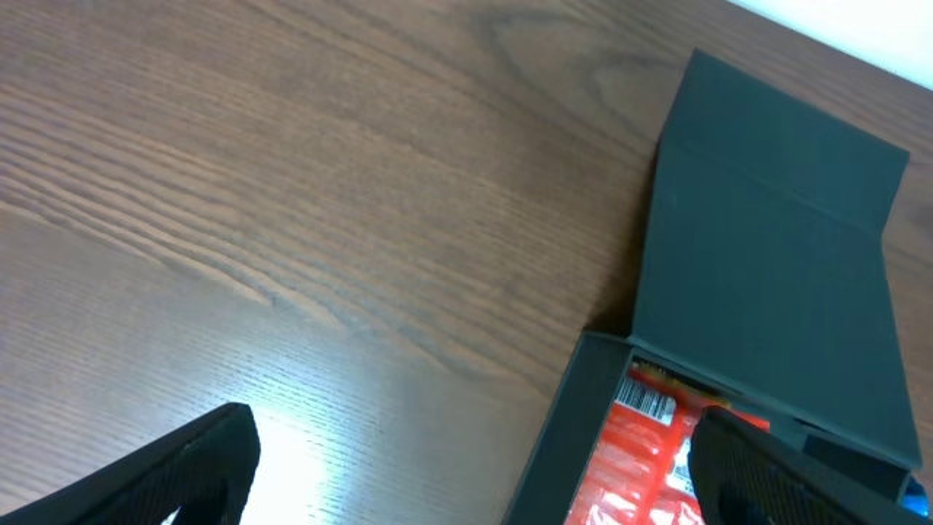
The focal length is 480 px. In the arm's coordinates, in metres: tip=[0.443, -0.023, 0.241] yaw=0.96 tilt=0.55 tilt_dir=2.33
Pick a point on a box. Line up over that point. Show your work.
Box: pixel (763, 320)
Spot straight below the gripper: (427, 337)
Gap right in the image ≈ 0.219 m
Gap up in the image ≈ 0.014 m
Image right, in the arm's axes = (cos(yaw), sin(yaw)) = (cos(0.96), sin(0.96)) = (0.574, 0.819)
Image up, in the arm's axes = (-sin(yaw), cos(yaw)) = (-0.819, 0.574)
Move = gap right * image right + gap up * image up = 0.219 * (0.574, 0.819) + 0.014 * (-0.819, 0.574) = (0.114, 0.187) m
Goal = tip + move = (0.443, -0.023) + (0.114, 0.187) = (0.557, 0.164) m
Length of the move = sqrt(0.114^2 + 0.187^2) = 0.219 m
Lined up already (within 0.02 m)? 0.219 >= 0.02, so no
